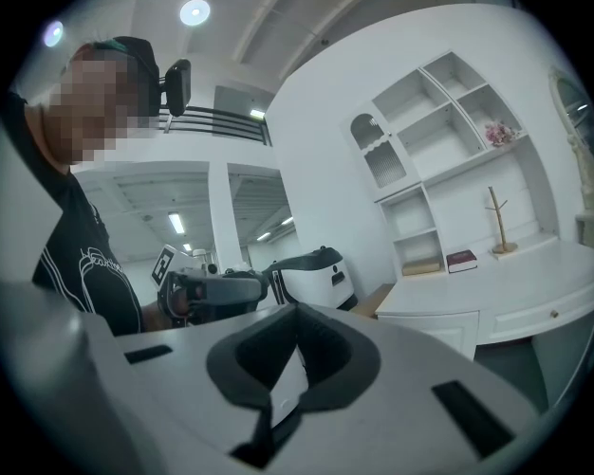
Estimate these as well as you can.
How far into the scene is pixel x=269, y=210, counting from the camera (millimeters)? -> 3952
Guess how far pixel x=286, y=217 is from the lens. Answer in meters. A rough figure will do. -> 4.24
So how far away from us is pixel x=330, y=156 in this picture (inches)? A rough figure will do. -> 50
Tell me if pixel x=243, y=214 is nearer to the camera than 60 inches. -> Nope
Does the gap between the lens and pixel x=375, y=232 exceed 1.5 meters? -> Nope
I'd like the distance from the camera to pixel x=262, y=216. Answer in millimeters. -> 4319
